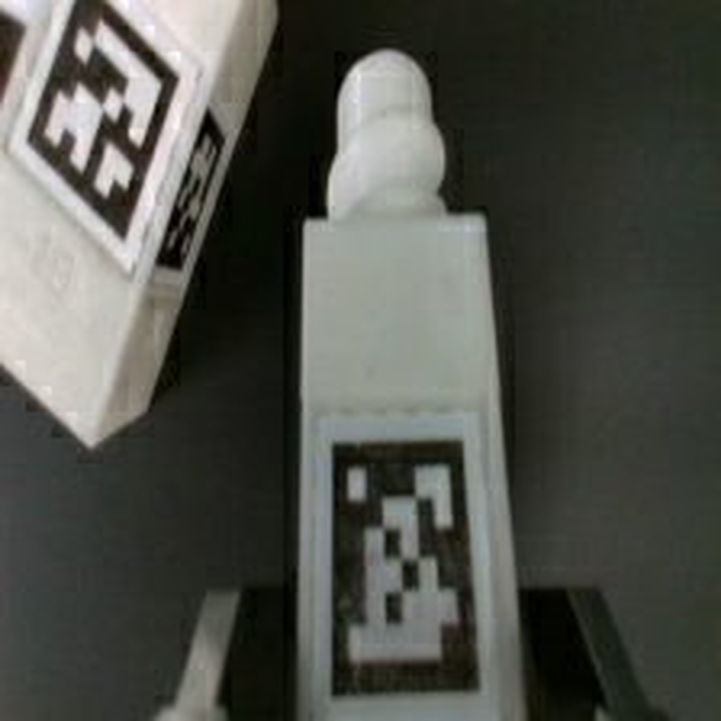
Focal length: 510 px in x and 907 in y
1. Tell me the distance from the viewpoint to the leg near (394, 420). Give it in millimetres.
Around 73 millimetres
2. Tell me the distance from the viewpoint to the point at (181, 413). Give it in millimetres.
Around 122 millimetres
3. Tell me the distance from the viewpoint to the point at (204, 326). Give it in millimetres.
Around 123 millimetres
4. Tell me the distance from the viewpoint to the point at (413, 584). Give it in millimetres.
Around 68 millimetres
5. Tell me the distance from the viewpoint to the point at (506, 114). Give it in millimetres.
Around 130 millimetres
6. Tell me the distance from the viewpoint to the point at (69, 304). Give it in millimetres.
Around 92 millimetres
